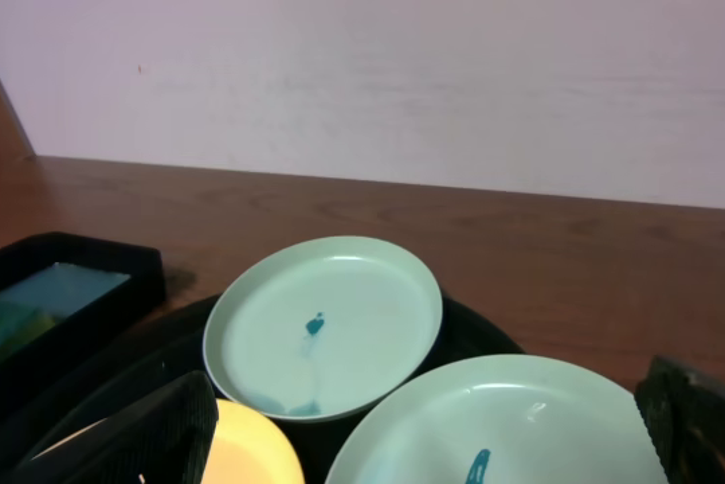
Q: how far in front of the tool tip is the back mint plate at (x=324, y=327), along the approach
I need it in centimeters.
A: 22.1
Q: Sideways, where's the back mint plate at (x=324, y=327) compared to the fingertips? I need it in centimeters. Use signs: + is right.
A: -7.6
